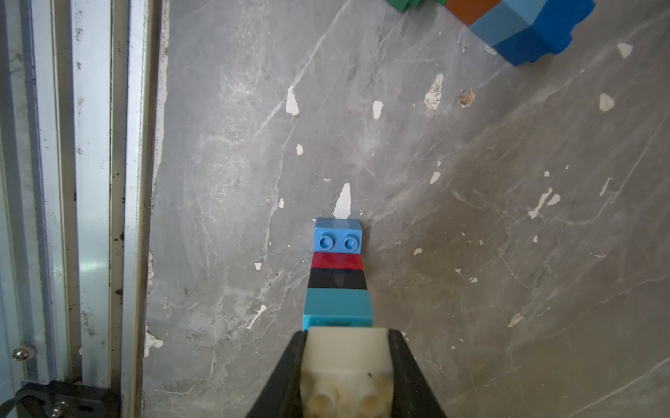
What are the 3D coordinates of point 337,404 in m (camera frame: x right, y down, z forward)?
(-0.001, 0.054, 0.070)

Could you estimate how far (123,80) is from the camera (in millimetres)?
142

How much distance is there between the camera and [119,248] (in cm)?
17.0

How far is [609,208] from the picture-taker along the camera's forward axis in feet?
0.611

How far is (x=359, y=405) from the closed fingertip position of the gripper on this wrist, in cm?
2.5

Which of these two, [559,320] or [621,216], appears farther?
[559,320]

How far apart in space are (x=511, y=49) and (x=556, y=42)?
0.022 meters

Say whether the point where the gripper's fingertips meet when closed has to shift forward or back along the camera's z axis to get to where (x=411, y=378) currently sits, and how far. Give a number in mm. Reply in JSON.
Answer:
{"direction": "back", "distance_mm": 26}

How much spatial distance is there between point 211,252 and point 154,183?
0.190 ft

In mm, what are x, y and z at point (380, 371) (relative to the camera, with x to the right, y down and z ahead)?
(12, 47, 73)

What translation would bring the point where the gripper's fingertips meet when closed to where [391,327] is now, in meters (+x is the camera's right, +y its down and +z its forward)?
(0.042, 0.045, 0.110)

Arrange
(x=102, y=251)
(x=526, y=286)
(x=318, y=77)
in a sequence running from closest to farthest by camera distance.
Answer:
(x=318, y=77) → (x=102, y=251) → (x=526, y=286)

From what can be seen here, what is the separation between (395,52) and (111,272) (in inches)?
9.77

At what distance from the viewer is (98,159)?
0.152 metres

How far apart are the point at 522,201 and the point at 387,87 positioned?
0.428 feet

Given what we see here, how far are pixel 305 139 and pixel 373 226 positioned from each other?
76mm

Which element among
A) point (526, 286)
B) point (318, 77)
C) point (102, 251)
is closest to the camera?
point (318, 77)

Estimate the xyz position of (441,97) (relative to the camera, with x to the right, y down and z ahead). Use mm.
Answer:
(65, -70, 156)

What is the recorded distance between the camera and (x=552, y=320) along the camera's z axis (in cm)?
21.5

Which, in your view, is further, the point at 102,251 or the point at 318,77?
the point at 102,251

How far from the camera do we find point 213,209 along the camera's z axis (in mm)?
168

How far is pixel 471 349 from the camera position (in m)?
0.218

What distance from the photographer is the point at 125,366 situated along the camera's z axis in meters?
0.200

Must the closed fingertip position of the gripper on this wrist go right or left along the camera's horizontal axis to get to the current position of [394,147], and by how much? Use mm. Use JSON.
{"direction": "right", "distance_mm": 36}

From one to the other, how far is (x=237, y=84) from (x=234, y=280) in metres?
0.133

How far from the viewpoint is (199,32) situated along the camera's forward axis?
0.139 metres
